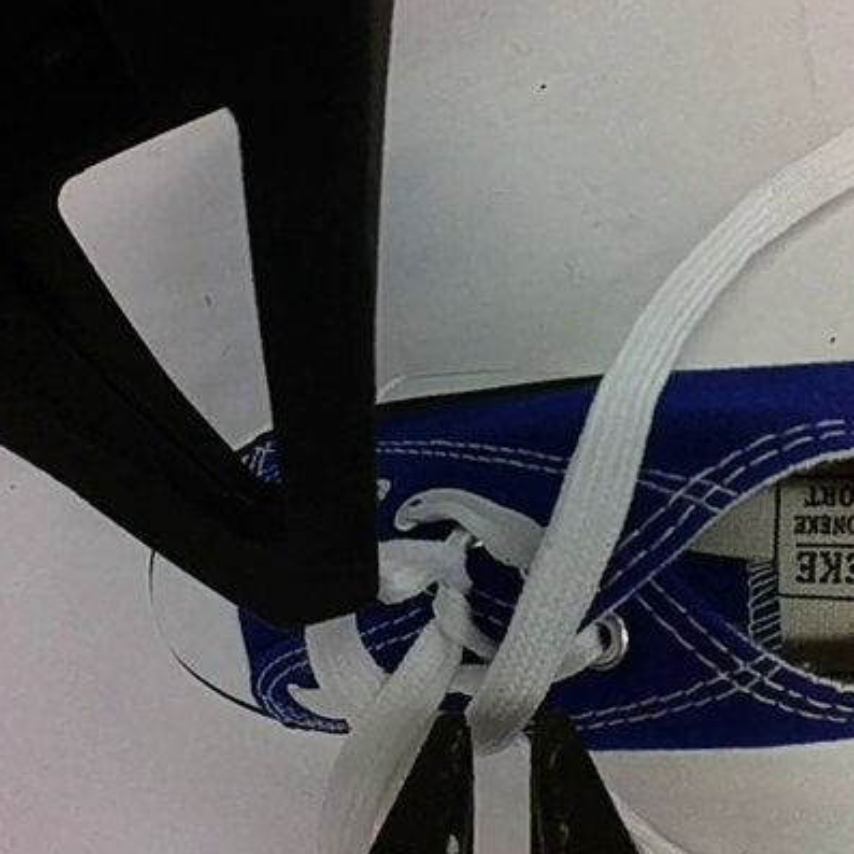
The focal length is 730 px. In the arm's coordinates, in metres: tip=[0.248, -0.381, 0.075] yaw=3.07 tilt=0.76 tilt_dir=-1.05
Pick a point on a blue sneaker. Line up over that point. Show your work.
Blue sneaker: pixel (784, 553)
Spot straight below the gripper: (512, 733)
Gap right in the image ≈ 0.029 m
Gap up in the image ≈ 0.020 m
Image right, in the arm's axes = (cos(yaw), sin(yaw)) = (cos(3.07), sin(3.07)) = (-0.997, 0.072)
Image up, in the arm's axes = (-sin(yaw), cos(yaw)) = (-0.072, -0.997)
Move = gap right × image right + gap up × image up = 0.029 × (-0.997, 0.072) + 0.020 × (-0.072, -0.997) = (-0.030, -0.018) m
Goal = tip + move = (0.248, -0.381) + (-0.030, -0.018) = (0.218, -0.399) m
Length of the move = √((-0.030)² + (-0.018)²) = 0.035 m
Already lined up (within 0.02 m)? 0.035 ≥ 0.02, so no
